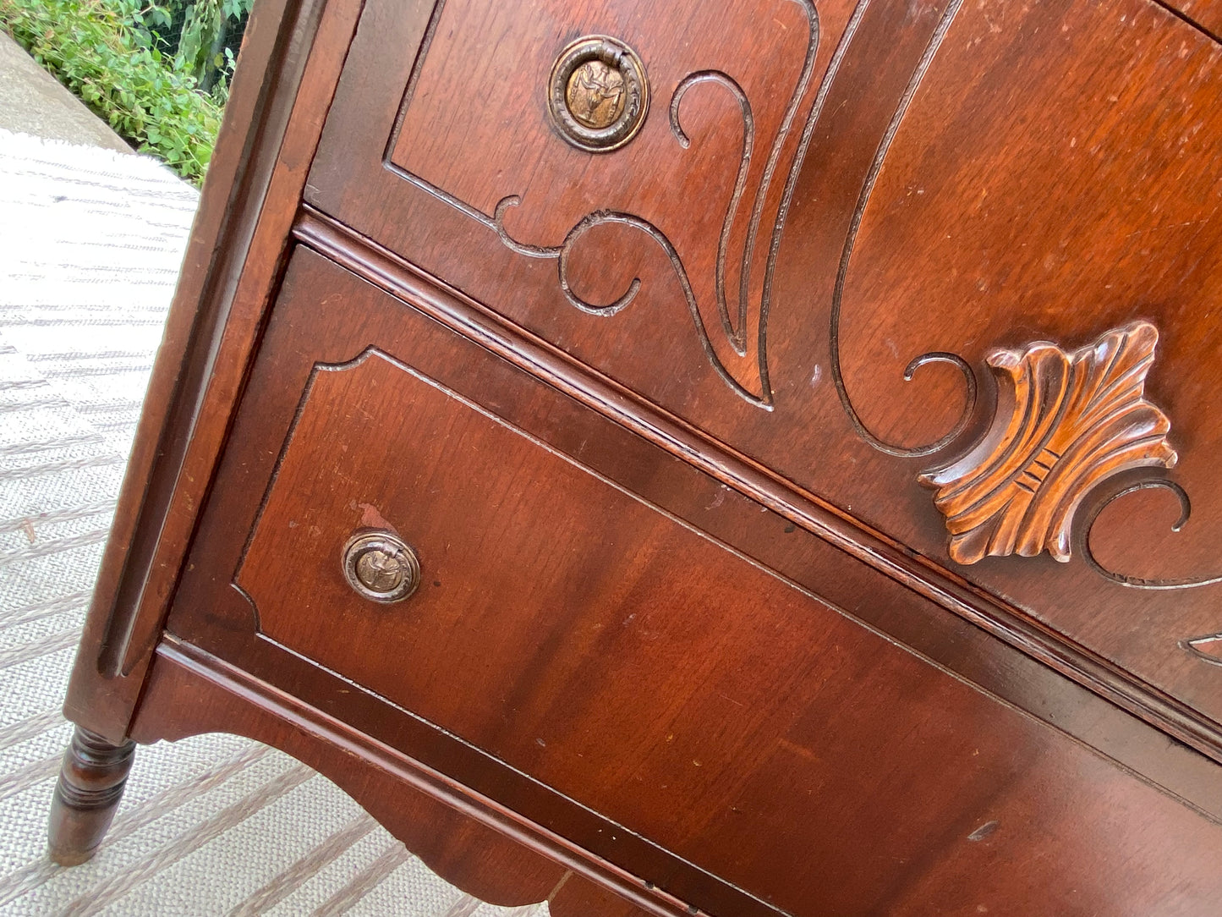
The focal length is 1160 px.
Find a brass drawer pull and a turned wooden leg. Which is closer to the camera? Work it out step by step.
Brass drawer pull: pixel (598, 93), depth: about 52.6 cm
Turned wooden leg: pixel (87, 795), depth: about 77.7 cm
Comparison: 52.6 < 77.7
Answer: brass drawer pull
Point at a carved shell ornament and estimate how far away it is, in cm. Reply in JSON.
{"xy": [1052, 444], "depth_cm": 55.5}
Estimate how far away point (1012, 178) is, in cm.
52.4
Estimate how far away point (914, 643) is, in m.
0.631
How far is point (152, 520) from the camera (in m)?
0.661
